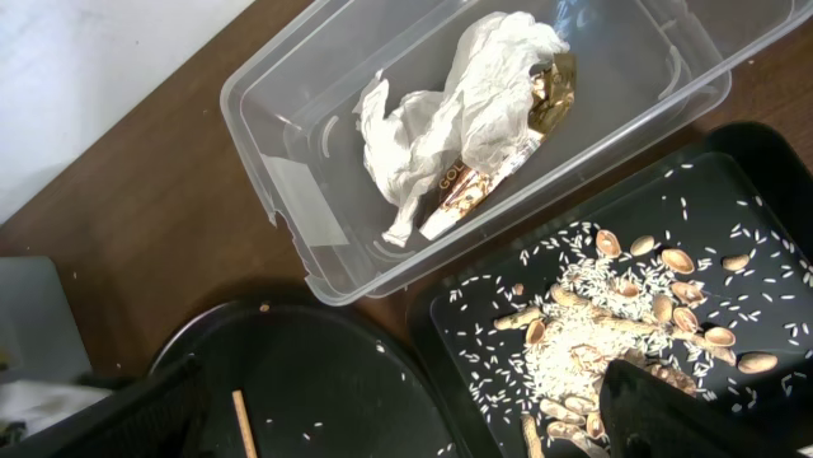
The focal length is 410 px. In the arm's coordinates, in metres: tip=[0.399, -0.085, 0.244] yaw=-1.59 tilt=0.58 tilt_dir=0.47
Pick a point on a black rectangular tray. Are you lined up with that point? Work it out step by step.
Black rectangular tray: pixel (741, 167)
Where the gripper would land: (496, 295)
Offset right in the picture: about 0.168 m
Offset up in the picture: about 0.093 m
Picture right, in the arm's axes = (cos(yaw), sin(yaw)) = (cos(-1.59), sin(-1.59)) = (-0.019, -1.000)
Picture up, in the arm's axes = (-sin(yaw), cos(yaw)) = (1.000, -0.019)
Move = offset right * picture right + offset up * picture up = 0.168 * (-0.019, -1.000) + 0.093 * (1.000, -0.019) = (0.090, -0.170) m
Goal = tip + move = (0.399, -0.085) + (0.090, -0.170) = (0.489, -0.255) m
Length of the move = sqrt(0.090^2 + (-0.170)^2) = 0.192 m
Lined up (within 0.02 m)? 0.192 >= 0.02, so no
